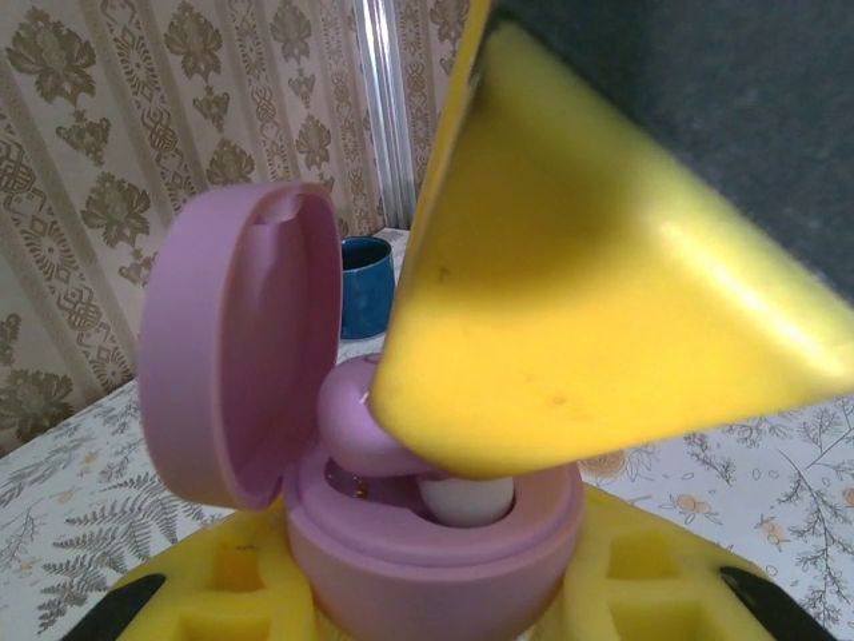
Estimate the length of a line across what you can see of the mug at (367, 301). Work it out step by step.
Actual span ≈ 11.2 cm
Edge pixels: (367, 337), (368, 237)
Apparent span = √((368 - 367)² + (337 - 237)²) = 100 px
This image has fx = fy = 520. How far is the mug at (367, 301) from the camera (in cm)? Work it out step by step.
Depth = focal length · actual span / apparent span = 520 · 11.2 / 100 = 58.2 cm
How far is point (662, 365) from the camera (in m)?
0.036
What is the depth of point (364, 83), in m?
0.768
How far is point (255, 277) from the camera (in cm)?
7.2
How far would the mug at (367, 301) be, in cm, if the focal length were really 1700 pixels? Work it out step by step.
Depth = focal length · actual span / apparent span = 1700 · 11.2 / 100 = 190.4 cm
